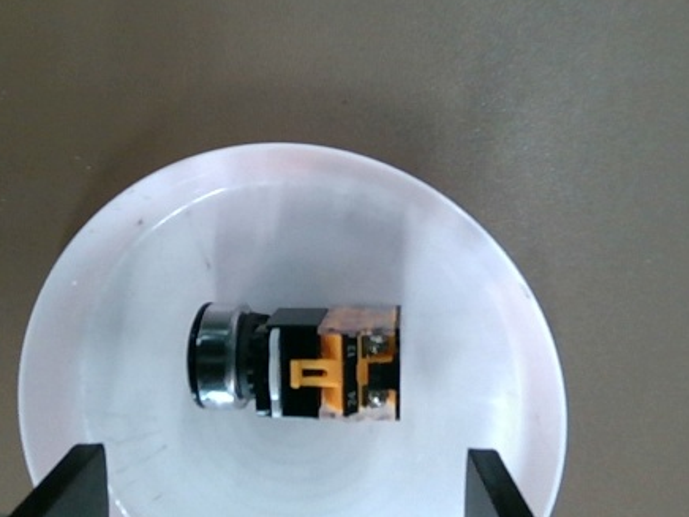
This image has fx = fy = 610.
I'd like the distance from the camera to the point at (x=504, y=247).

Roughly 210mm

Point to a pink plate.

(x=139, y=286)

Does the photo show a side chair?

No

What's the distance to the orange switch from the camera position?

Roughly 183mm

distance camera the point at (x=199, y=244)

Roughly 213mm

